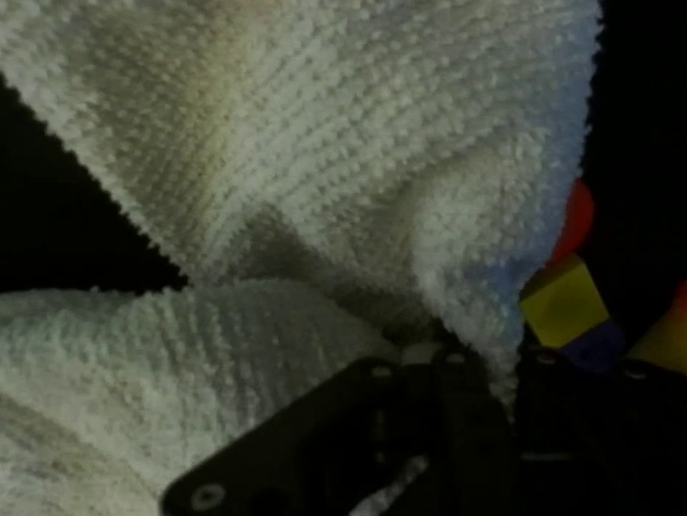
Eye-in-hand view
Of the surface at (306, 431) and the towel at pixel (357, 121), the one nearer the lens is the surface at (306, 431).
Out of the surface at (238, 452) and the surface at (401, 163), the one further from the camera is the surface at (401, 163).
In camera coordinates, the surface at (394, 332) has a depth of 15.3 centimetres.
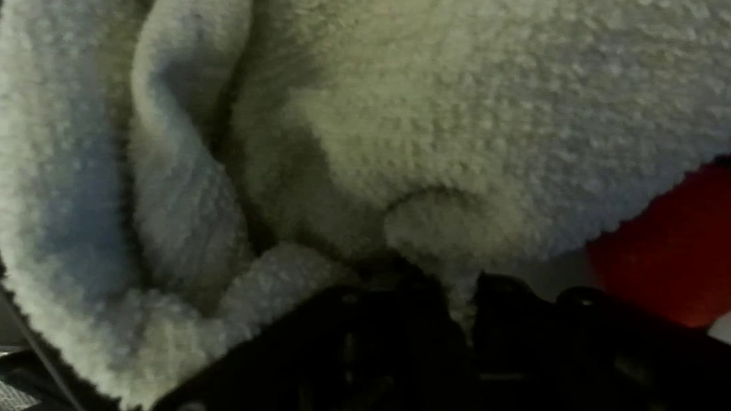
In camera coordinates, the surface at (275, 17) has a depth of 12.8 centimetres.
